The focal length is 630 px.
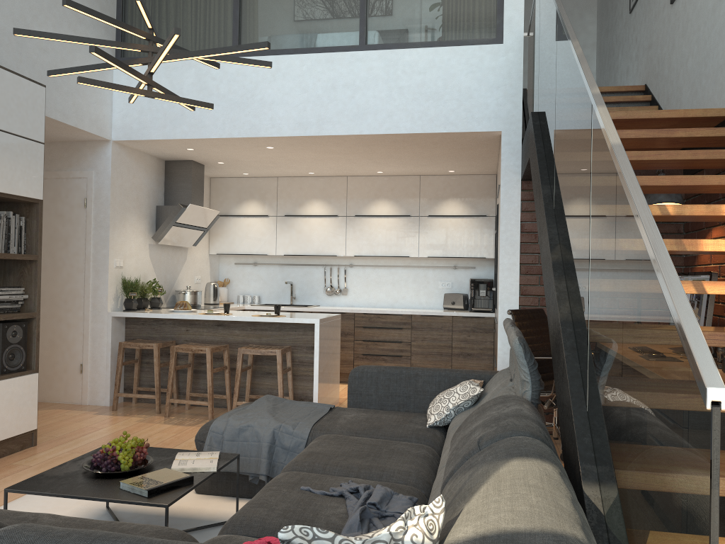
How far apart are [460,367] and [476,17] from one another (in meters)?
3.57

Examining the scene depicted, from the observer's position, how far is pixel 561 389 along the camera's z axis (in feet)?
7.07

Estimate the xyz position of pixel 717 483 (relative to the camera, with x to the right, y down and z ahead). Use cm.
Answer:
(48, 29, 85)

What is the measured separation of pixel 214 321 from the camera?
5.71 metres

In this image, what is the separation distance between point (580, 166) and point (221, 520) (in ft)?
7.57

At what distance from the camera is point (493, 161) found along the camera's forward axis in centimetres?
633

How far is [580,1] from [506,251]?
564cm

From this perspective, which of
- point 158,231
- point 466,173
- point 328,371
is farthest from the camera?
point 466,173

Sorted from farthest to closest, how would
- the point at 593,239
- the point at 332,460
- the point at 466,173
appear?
1. the point at 466,173
2. the point at 332,460
3. the point at 593,239

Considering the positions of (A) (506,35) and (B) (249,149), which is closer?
(A) (506,35)

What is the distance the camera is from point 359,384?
3.89 metres

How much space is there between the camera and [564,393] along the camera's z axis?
6.75ft

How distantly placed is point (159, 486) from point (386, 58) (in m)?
3.93

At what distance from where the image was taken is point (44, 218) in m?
5.81

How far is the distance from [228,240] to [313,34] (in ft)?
10.1

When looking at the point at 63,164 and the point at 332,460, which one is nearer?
the point at 332,460

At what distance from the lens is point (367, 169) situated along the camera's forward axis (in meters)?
6.94

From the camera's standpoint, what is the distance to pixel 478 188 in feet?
23.3

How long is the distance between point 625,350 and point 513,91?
4018mm

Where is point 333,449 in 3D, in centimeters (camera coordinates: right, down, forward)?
(-13, 81, 287)

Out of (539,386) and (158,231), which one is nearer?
(539,386)

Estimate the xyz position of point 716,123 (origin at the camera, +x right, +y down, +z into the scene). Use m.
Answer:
(2.22, -0.93, 3.93)

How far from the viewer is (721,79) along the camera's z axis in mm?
4036
